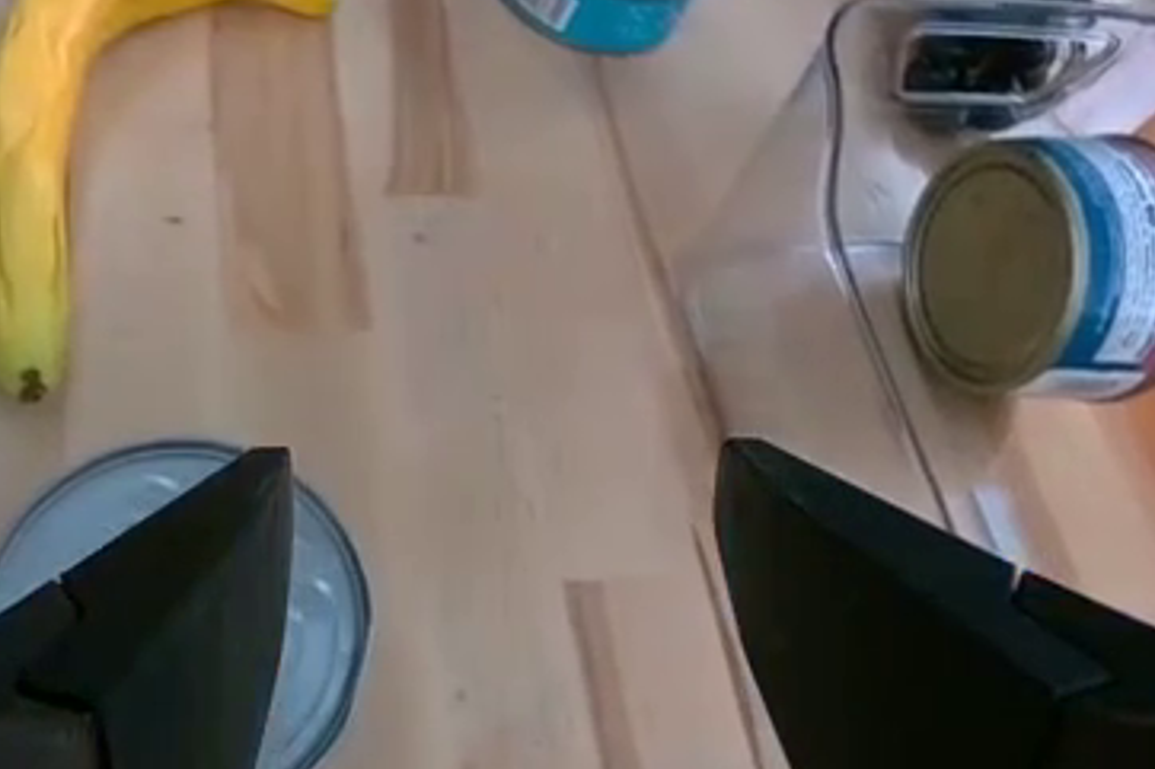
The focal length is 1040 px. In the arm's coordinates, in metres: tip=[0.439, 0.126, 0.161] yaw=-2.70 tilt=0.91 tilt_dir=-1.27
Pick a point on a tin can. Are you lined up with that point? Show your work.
Tin can: pixel (320, 627)
Going straight down, the gripper lands at: (346, 751)
Error right in the picture: about -0.009 m
Error up in the picture: about 0.022 m
Picture right, in the arm's axes = (cos(yaw), sin(yaw)) = (cos(-2.70), sin(-2.70)) = (-0.904, -0.427)
Picture up, in the arm's axes = (-sin(yaw), cos(yaw)) = (0.427, -0.904)
Move = error right * picture right + error up * picture up = -0.009 * (-0.904, -0.427) + 0.022 * (0.427, -0.904) = (0.018, -0.016) m
Target = tip + move = (0.439, 0.126) + (0.018, -0.016) = (0.457, 0.110) m
Distance to move = sqrt(0.018^2 + (-0.016)^2) = 0.024 m
Lined up (within 0.02 m)? 0.024 >= 0.02, so no
